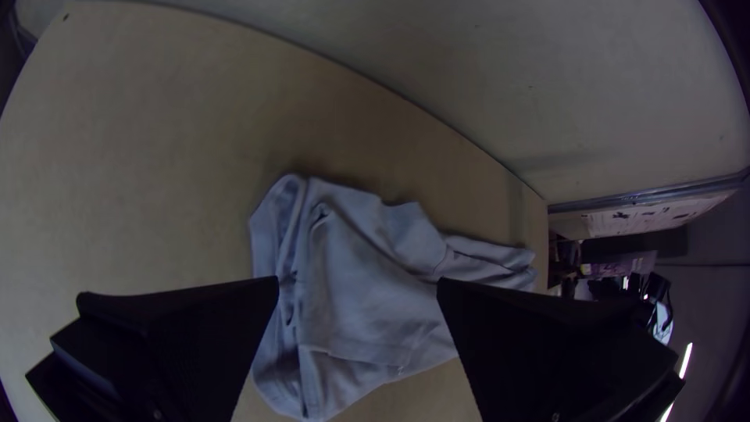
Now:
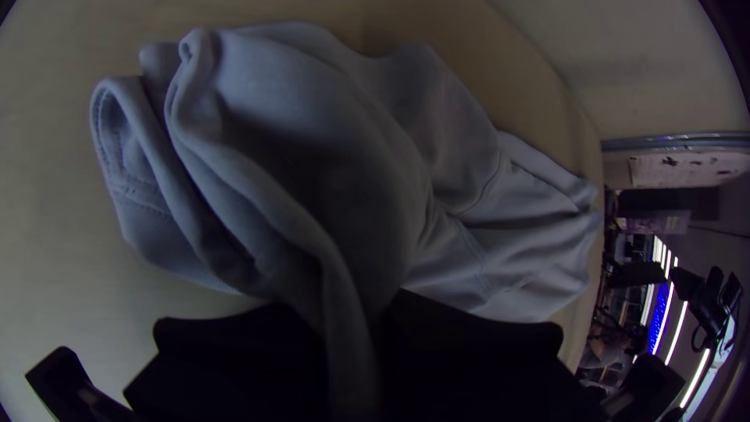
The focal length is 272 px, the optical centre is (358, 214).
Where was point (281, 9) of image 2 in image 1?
[313, 167]
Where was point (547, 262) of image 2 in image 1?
hidden
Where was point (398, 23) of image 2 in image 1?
[377, 167]
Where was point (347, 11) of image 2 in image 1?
[348, 164]
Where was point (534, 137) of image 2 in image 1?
[466, 225]
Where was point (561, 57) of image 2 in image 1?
[505, 151]
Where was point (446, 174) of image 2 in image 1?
[393, 265]
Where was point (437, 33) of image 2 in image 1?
[401, 167]
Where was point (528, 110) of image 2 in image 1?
[464, 206]
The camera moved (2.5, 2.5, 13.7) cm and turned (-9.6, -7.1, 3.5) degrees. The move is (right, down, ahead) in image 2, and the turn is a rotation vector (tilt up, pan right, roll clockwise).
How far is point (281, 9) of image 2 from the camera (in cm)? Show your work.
Same point in image 1: (313, 167)
Lens distortion: too large to triangulate
Depth by eye ≈ 11.0 cm
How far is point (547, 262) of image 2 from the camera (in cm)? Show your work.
Same point in image 1: hidden, so can't triangulate
Depth by eye ≈ 23.4 cm
